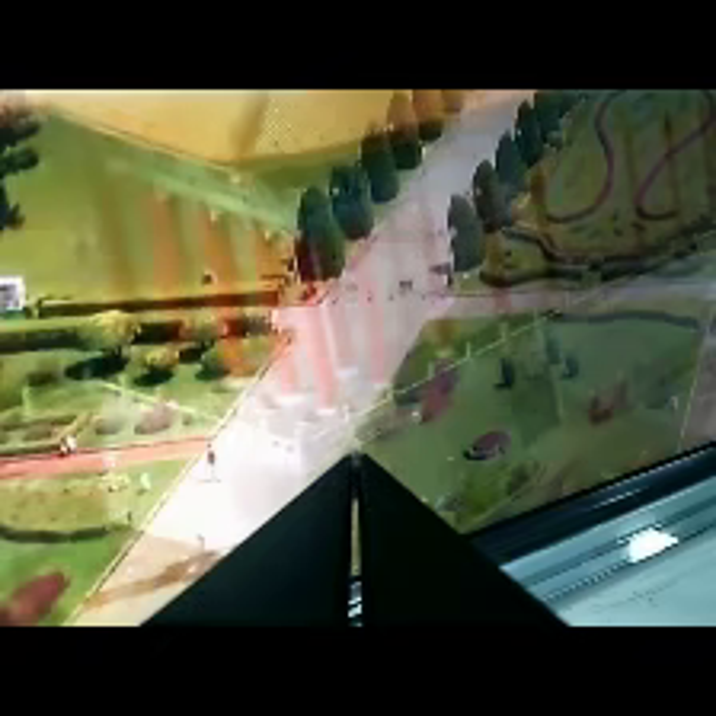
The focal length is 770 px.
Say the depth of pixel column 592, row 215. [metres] Looks like 0.522 m.
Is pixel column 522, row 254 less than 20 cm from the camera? Nope
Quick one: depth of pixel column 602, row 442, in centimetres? Close to 54.1 cm.
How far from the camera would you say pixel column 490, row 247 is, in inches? Maybe 19.1 in.
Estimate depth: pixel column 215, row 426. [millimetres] That's 412 mm.
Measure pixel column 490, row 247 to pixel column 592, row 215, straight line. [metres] Just about 0.089 m.
